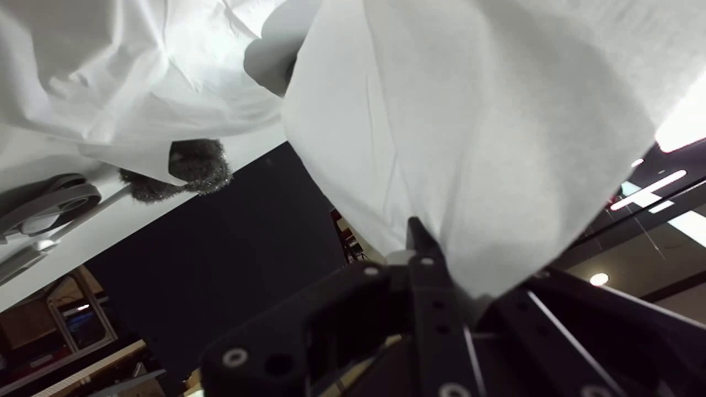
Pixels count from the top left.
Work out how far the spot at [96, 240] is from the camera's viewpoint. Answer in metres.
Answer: Around 0.529 m.
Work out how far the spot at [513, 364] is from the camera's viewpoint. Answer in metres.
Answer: Around 0.088 m.
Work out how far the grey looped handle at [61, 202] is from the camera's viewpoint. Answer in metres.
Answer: Around 0.353 m.
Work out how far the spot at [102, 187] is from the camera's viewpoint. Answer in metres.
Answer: Around 0.409 m.
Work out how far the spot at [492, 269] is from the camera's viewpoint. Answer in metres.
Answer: Around 0.118 m.
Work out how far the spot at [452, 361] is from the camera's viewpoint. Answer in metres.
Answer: Around 0.077 m.
